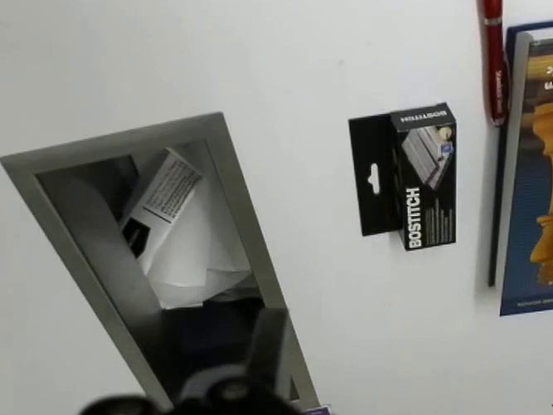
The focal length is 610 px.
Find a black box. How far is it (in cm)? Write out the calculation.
Position in the image: (403, 142)
Endpoints: (357, 184), (455, 173)
Apparent size = √((455 - 357)² + (184 - 173)²) = 99 px
Actual size ≈ 7.7 cm
Depth = focal length · actual size / apparent size = 610 · 7.7 / 99 = 47.4 cm
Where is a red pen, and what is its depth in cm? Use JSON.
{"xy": [495, 81], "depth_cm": 43.0}
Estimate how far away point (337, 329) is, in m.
0.580
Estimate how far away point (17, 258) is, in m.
0.491
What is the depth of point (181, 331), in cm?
70.3
